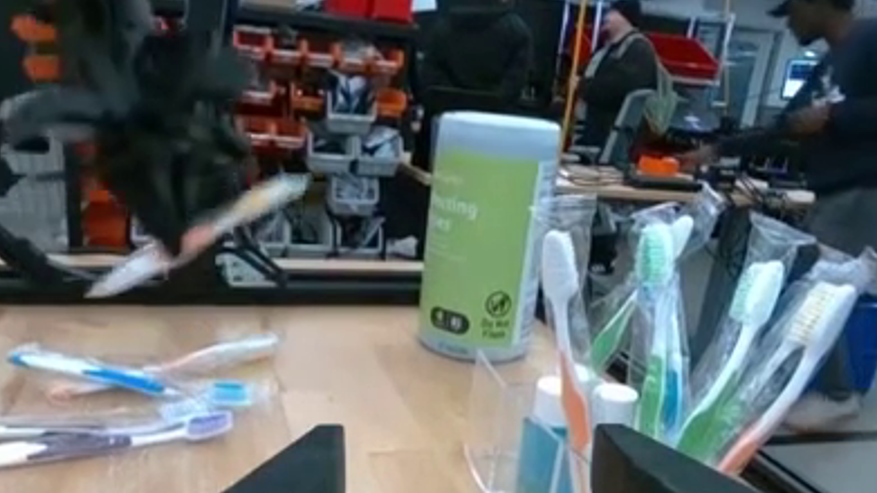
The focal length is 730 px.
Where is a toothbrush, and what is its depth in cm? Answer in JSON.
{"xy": [826, 310], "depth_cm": 24.5}
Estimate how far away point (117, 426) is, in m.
0.480
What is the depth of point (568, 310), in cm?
31.4
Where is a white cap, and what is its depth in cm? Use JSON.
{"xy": [615, 400], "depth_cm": 30.9}
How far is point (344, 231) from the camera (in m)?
2.529
